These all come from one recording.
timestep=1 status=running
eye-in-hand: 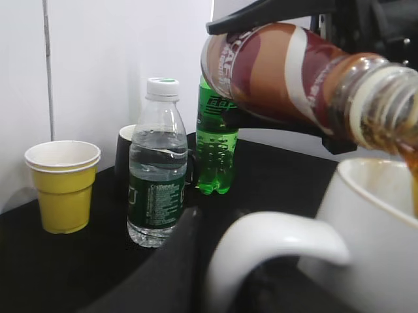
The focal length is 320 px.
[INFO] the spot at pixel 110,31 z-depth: 47.0 cm
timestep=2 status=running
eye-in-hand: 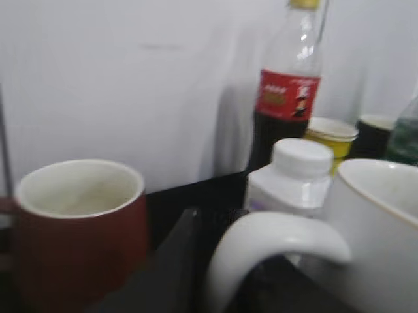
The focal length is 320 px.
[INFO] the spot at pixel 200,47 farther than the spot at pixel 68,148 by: 5.4 cm
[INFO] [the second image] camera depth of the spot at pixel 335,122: 46.2 cm
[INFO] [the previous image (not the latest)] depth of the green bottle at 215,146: 46.6 cm
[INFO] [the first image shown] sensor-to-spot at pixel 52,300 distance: 26.5 cm
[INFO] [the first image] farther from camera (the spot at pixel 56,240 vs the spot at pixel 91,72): the spot at pixel 91,72
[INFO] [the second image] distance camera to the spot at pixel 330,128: 45.6 cm
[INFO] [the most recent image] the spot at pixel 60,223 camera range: 17.9 cm
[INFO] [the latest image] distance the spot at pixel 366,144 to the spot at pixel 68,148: 40.3 cm
